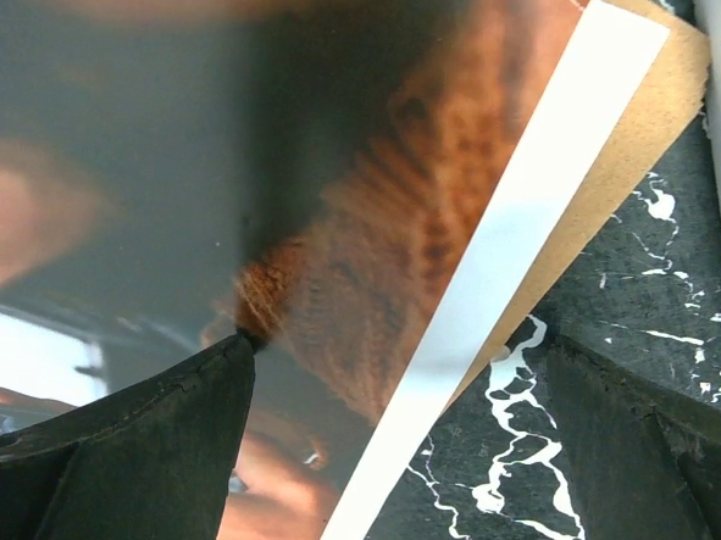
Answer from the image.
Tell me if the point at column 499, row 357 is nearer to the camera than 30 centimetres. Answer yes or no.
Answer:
Yes.
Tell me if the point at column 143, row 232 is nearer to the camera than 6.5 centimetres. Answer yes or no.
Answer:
No.
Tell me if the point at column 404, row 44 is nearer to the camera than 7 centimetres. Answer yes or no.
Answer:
No.
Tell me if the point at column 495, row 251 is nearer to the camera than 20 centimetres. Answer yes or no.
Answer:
Yes.
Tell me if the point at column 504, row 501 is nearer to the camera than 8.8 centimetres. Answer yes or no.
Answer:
No.
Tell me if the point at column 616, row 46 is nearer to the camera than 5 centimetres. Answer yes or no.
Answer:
No.
